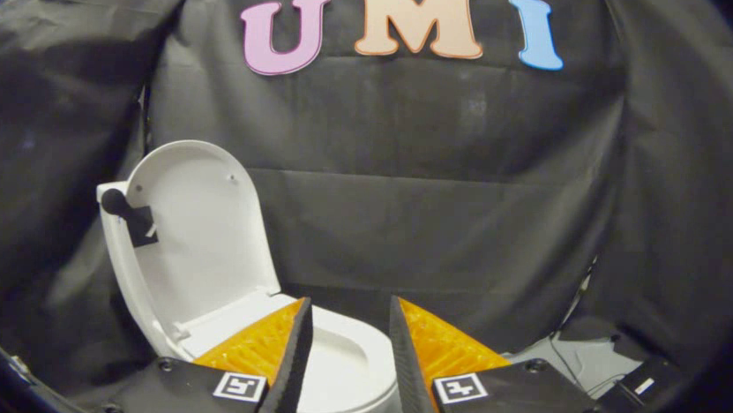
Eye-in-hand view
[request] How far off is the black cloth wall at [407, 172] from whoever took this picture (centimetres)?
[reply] 74.2
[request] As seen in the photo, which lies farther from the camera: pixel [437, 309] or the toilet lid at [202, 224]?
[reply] pixel [437, 309]
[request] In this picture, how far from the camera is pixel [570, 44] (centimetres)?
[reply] 54.7
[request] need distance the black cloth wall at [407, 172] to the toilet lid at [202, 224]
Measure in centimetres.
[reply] 51.6
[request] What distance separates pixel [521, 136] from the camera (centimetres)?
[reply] 67.0
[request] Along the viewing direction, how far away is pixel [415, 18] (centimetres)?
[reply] 59.5
